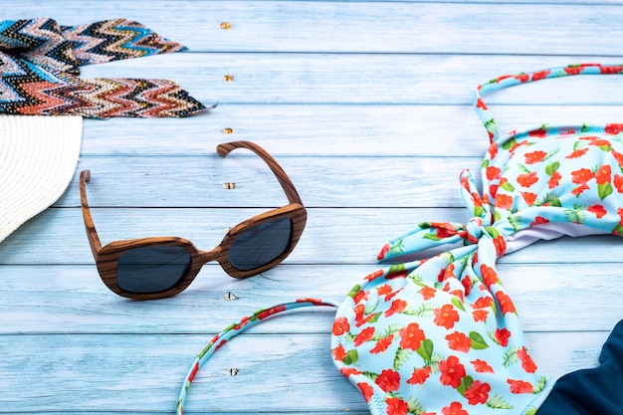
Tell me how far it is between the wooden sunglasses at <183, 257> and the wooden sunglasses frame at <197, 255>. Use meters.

Looks like 0.009 m.

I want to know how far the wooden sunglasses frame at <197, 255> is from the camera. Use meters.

Maybe 0.793 m.

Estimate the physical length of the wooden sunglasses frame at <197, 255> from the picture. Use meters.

Roughly 0.141 m.

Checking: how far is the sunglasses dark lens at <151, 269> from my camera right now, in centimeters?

About 78.6 cm from the camera.

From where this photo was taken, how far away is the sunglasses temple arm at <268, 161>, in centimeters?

It's 86.3 cm away.

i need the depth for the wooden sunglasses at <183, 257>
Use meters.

About 0.791 m from the camera.

